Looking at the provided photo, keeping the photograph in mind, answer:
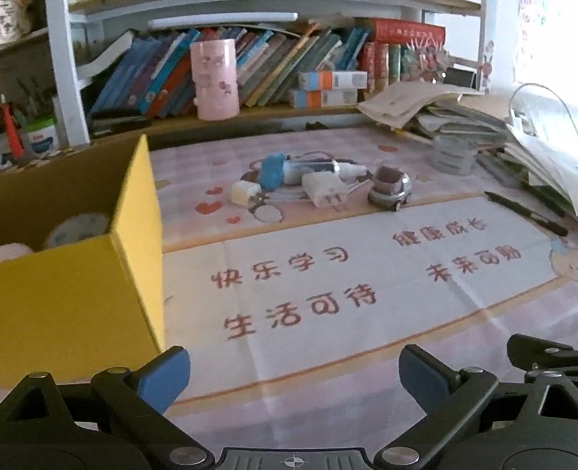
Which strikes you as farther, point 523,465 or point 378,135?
point 378,135

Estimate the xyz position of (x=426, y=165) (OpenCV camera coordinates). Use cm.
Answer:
(22.7, -11.7, 56.4)

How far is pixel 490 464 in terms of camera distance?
48 millimetres

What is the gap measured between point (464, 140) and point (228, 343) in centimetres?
52.9

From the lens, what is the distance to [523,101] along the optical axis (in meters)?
0.94

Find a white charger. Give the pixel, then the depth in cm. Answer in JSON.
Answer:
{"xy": [323, 186], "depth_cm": 43.5}

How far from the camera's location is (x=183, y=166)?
57.2 centimetres

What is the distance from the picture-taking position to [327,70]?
2.430 ft

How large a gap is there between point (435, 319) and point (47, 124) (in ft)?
2.63

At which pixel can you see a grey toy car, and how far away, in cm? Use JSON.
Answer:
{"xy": [390, 186], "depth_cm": 41.7}

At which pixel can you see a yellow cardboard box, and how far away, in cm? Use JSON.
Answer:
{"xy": [41, 295], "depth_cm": 18.1}

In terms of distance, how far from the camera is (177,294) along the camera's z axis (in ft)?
1.02

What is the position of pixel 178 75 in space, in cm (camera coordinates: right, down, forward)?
(-22.9, -33.4, 67.8)

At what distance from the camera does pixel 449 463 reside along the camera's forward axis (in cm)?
5.1

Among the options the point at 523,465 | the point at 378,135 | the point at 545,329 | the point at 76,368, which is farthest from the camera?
the point at 378,135

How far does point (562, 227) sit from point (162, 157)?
2.154ft

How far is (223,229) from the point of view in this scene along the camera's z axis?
402mm

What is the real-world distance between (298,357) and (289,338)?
20 millimetres

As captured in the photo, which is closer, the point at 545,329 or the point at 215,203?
the point at 545,329

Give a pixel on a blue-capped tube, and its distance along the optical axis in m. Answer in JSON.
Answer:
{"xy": [294, 169], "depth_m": 0.481}

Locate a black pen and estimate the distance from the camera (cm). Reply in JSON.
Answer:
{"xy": [526, 214], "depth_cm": 42.4}

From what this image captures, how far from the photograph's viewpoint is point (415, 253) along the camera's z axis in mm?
358
